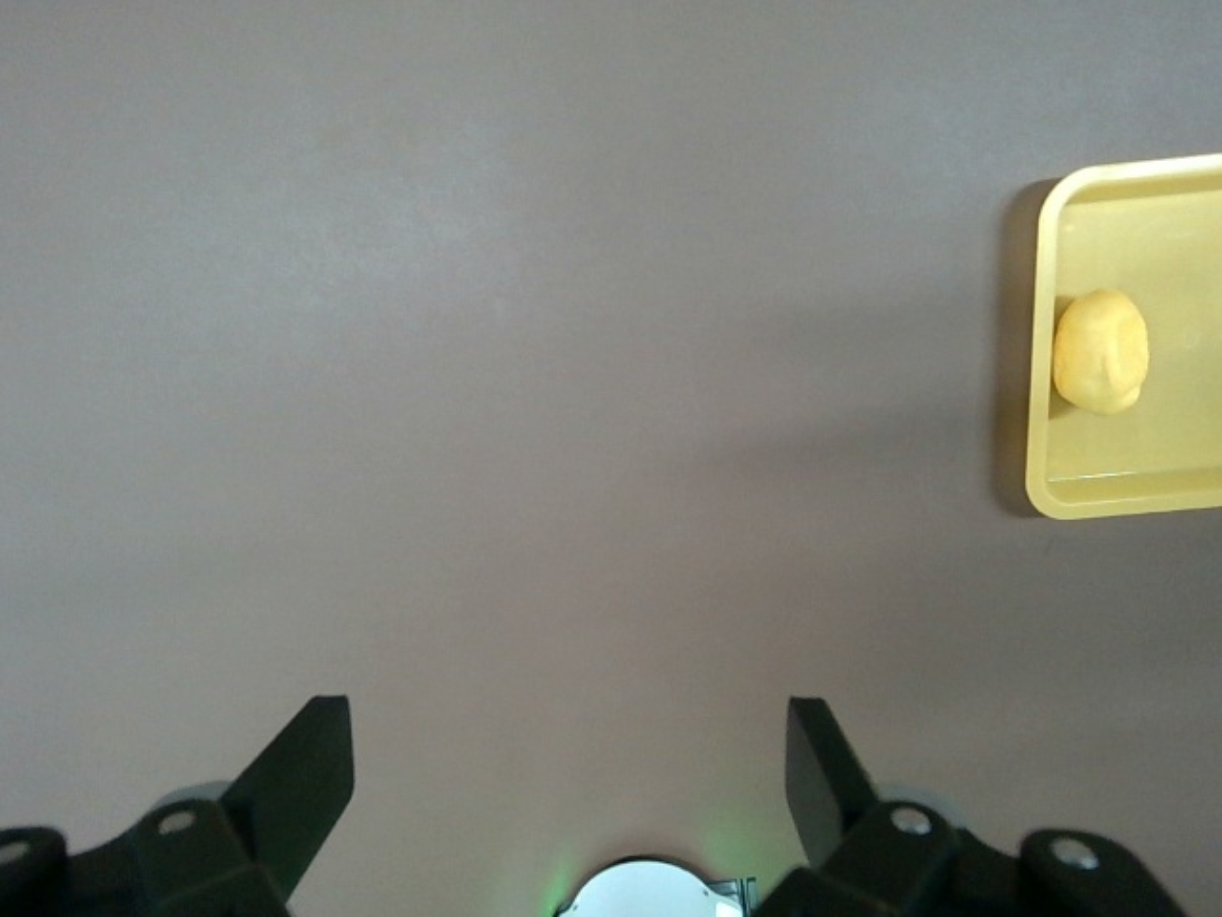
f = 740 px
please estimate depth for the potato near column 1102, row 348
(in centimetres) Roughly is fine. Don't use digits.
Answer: fifty-two centimetres
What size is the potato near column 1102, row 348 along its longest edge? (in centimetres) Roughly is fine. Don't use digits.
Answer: nine centimetres
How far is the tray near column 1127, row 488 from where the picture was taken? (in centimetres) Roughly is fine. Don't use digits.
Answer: fifty-eight centimetres
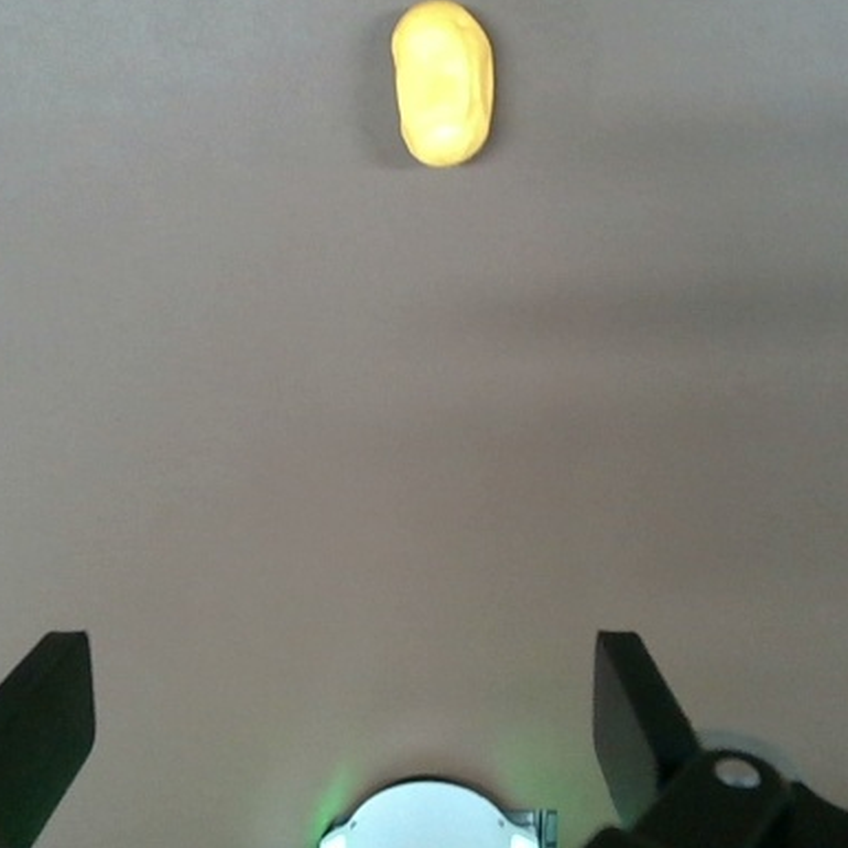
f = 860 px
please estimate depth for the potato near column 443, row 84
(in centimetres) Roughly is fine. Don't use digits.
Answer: forty-six centimetres
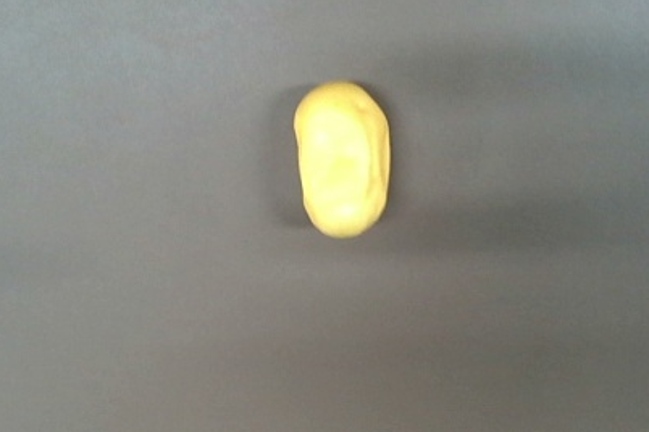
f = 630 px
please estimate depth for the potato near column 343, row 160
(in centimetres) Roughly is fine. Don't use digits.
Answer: thirty-four centimetres
